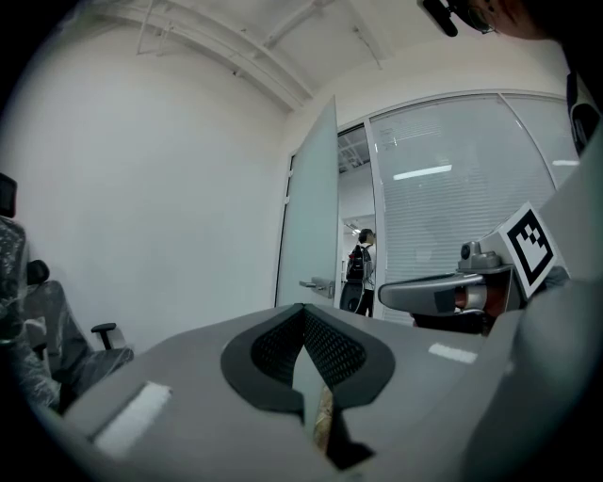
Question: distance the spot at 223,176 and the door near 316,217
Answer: Straight line: 948 millimetres.

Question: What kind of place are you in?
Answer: An office room

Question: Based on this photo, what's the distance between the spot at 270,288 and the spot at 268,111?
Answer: I get 2208 millimetres.

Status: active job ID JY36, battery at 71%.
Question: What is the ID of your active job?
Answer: JY36

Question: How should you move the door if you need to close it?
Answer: Push it slowly by its handle and make sure nobody is in the doorway.

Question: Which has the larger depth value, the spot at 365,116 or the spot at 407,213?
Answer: The spot at 365,116 lies farther out.

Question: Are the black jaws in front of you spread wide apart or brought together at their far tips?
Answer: Together at the tips

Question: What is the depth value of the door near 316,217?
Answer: About 763 millimetres.

